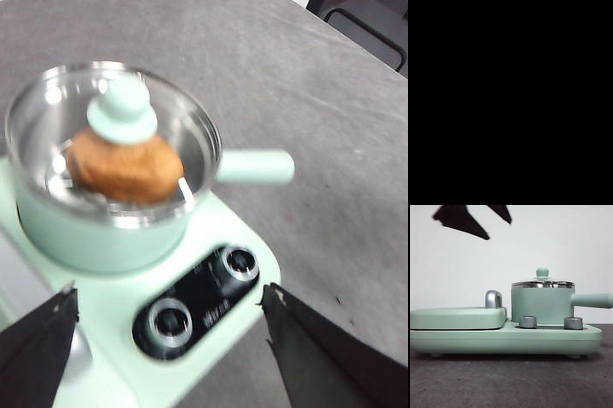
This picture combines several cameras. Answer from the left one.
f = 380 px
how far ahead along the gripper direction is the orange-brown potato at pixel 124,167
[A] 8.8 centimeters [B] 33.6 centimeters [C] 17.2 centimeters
C
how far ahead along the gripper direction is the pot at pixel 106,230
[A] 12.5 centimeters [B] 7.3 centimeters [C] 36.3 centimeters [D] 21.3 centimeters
A
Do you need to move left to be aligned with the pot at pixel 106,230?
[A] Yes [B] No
A
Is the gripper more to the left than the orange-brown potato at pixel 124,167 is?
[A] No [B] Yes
A
